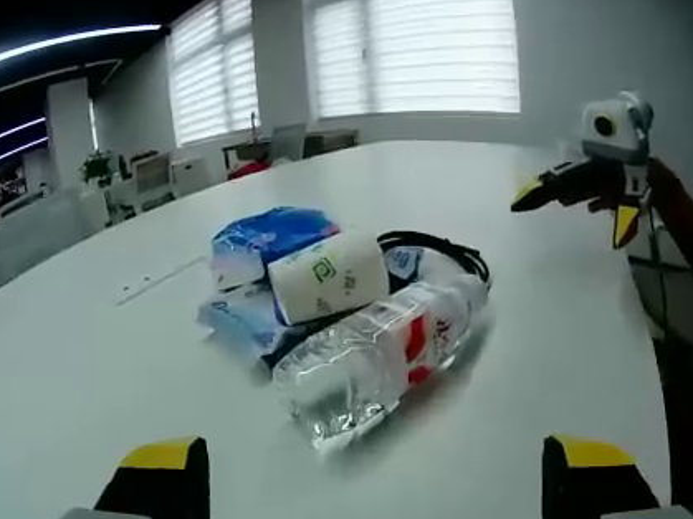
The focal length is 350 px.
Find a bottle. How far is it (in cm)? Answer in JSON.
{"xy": [348, 374], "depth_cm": 18.9}
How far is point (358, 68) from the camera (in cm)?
238.6
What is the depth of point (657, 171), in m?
0.307
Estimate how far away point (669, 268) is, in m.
1.117
